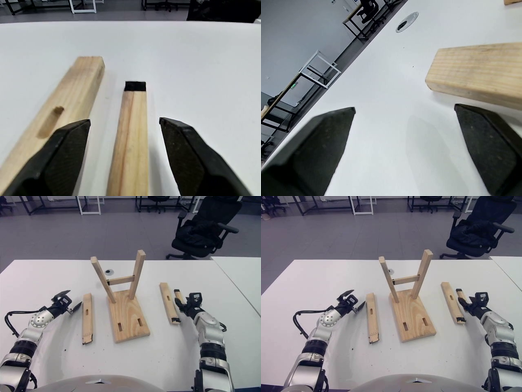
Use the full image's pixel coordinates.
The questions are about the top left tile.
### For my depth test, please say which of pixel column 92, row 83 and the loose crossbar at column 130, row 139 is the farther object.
pixel column 92, row 83

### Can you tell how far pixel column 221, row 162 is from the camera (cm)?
5.4 centimeters

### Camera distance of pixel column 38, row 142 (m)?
0.093 meters

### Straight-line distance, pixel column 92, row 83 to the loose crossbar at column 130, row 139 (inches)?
3.0 inches

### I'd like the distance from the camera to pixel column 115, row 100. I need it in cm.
14.5 centimeters

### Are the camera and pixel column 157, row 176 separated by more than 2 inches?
yes

